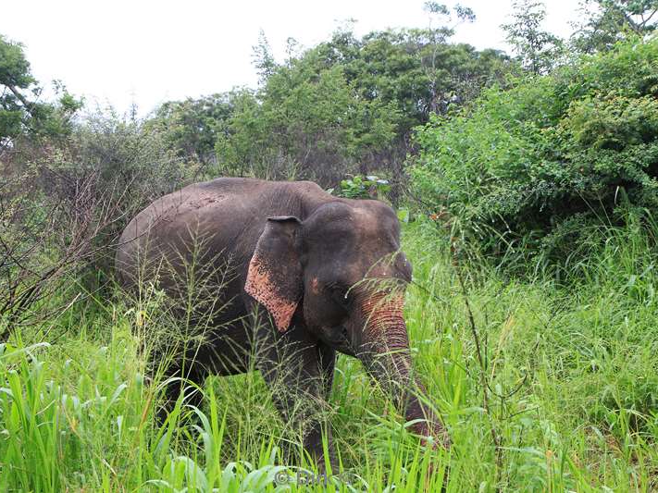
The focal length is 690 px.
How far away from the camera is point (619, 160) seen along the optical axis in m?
6.27

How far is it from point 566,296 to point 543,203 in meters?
0.99

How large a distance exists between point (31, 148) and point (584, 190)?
31.9 feet

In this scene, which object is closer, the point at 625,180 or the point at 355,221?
the point at 355,221

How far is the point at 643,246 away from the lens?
5.99m

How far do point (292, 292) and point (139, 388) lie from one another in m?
1.10

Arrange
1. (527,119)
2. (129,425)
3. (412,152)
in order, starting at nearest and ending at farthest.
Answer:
(129,425) < (527,119) < (412,152)

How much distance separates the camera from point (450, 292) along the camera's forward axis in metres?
4.11

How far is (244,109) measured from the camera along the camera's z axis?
56.6ft

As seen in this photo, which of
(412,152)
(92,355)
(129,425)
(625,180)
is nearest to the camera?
(129,425)

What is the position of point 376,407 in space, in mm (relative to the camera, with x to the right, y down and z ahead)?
(278, 948, 4048)

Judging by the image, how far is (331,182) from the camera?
14.4 metres

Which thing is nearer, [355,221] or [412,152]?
[355,221]

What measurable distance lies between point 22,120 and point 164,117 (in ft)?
31.9

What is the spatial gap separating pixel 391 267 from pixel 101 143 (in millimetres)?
6120

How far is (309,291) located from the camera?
140 inches

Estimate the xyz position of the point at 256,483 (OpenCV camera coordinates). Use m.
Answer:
(-0.24, 0.80, 2.32)

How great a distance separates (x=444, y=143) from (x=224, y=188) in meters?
4.26

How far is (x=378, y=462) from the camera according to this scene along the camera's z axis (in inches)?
96.2

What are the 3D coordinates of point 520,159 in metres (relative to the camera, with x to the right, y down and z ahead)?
(1.90, -0.86, 6.83)

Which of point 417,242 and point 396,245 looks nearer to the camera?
point 396,245

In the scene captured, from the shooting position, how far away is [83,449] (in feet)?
7.90

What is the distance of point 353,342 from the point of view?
338cm
